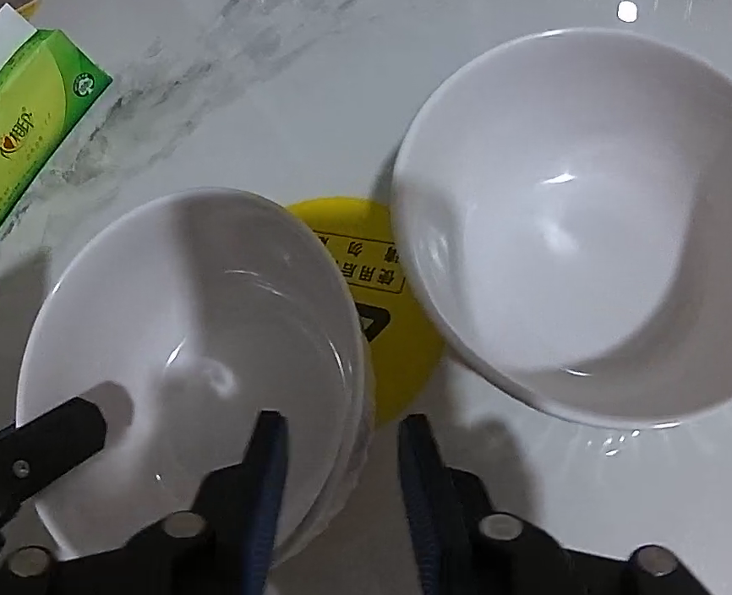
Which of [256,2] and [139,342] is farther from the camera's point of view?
[256,2]

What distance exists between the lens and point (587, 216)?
0.177 metres

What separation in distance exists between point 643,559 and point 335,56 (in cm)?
24.7

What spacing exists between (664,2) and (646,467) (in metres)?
0.224

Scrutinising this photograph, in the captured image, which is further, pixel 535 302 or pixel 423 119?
pixel 535 302

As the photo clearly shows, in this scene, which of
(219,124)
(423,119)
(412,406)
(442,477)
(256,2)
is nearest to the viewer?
(442,477)

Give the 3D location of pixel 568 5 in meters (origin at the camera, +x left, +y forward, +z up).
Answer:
(-0.103, 0.217, 0.145)

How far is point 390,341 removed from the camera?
18.1cm

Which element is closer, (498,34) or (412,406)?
(412,406)

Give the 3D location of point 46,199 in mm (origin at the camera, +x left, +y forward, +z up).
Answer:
(193, 269, 59)

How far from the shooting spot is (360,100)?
226 mm

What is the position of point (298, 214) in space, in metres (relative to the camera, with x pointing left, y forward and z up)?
(0.028, 0.211, 0.034)

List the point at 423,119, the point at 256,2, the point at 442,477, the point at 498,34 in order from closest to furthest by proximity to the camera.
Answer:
1. the point at 442,477
2. the point at 423,119
3. the point at 498,34
4. the point at 256,2

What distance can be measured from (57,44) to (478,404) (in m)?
0.300

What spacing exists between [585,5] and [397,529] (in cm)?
25.0

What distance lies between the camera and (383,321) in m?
0.184

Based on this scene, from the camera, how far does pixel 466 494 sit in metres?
0.091

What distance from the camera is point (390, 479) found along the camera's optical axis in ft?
0.537

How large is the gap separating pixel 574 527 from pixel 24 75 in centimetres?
35.0

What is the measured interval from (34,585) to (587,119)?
184 mm

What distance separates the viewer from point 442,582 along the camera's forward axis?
70mm

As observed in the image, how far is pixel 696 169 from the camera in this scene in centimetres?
14.1

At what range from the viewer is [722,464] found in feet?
0.440
